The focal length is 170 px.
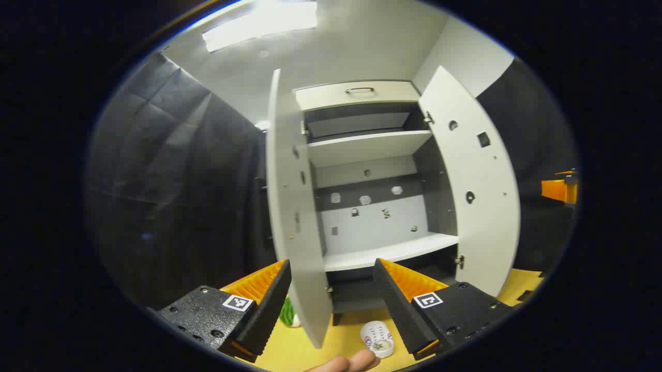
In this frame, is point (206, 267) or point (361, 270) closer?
point (206, 267)

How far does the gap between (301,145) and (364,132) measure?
1.455 ft

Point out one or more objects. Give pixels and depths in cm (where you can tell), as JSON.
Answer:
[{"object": "small white shoe", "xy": [377, 338]}, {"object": "white shoe cabinet", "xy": [388, 250], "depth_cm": 50.4}]

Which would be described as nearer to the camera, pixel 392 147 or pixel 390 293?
pixel 390 293

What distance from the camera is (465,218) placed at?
35.3cm

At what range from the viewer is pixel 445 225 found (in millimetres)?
474

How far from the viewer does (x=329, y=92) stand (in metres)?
0.55

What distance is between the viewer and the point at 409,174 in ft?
2.26

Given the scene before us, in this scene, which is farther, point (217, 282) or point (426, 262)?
point (426, 262)

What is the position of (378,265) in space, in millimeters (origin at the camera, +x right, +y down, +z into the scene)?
(45, 84, 134)

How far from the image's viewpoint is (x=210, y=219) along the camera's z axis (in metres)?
0.52

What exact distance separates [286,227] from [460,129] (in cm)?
48.9

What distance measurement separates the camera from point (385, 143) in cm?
56.3

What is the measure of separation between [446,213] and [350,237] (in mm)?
392

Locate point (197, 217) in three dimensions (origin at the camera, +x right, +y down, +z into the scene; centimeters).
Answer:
(-50.9, 13.6, 47.2)

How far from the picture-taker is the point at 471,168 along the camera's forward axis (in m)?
0.31

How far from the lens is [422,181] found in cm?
63.7

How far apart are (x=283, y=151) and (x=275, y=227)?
155 millimetres
